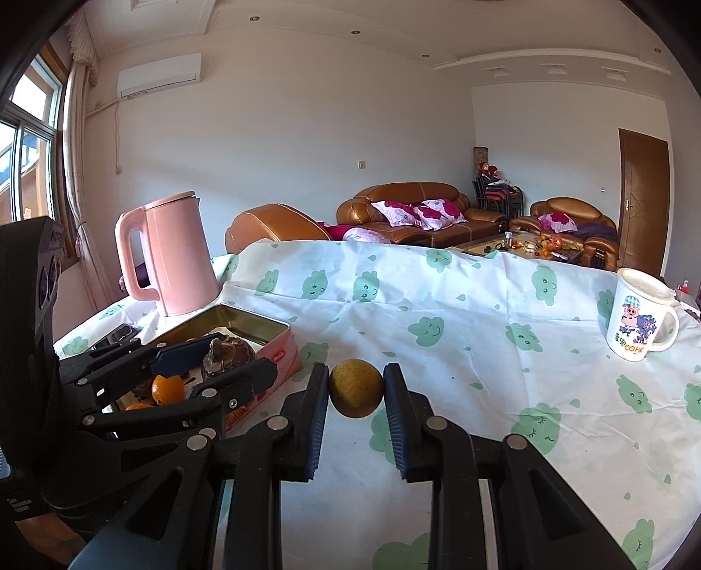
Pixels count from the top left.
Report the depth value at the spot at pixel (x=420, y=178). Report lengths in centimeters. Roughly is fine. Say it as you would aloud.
Three hundred twenty-eight centimetres.
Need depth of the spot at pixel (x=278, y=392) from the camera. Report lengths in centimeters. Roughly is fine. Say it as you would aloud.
Twenty-five centimetres.
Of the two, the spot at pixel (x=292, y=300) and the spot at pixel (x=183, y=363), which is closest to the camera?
The spot at pixel (x=183, y=363).
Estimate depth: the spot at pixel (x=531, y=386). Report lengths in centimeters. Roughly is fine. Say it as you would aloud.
Twenty-one centimetres.
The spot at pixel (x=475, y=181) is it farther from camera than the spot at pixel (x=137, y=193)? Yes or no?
Yes.
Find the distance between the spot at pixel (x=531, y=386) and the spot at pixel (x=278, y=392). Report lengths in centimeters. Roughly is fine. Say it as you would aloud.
Twenty-five centimetres.
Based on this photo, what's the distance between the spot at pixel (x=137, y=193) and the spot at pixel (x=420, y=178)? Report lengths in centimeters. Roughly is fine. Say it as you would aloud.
Three hundred thirty-one centimetres.
